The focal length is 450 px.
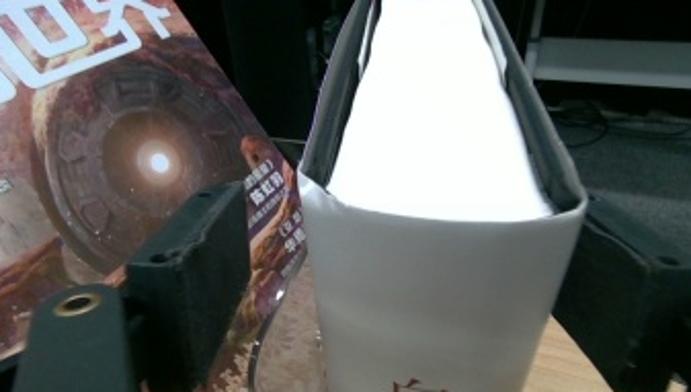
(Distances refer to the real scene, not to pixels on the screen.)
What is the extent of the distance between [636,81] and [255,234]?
1.671 metres

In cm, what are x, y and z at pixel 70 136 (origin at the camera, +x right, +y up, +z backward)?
(-11.0, 2.4, -18.0)

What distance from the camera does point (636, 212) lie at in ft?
4.338

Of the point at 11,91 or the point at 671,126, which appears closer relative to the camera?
the point at 11,91

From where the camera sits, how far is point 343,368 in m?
0.080

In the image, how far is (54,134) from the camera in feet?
0.576

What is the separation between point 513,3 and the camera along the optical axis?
150.4cm

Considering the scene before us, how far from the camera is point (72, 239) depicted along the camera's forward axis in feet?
0.571

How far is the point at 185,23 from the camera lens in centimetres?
23.0

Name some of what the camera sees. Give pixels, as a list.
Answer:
- clear stand (279,382)

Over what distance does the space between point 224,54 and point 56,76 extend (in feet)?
3.790

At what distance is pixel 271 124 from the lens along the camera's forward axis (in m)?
1.506

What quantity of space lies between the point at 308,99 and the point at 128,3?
4.159 feet

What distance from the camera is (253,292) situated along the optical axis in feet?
0.749

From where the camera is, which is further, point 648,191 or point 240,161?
point 648,191

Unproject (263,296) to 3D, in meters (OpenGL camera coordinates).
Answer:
(-0.043, -0.052, -0.233)

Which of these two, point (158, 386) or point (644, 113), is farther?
point (644, 113)

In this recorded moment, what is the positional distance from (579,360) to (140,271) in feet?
0.924
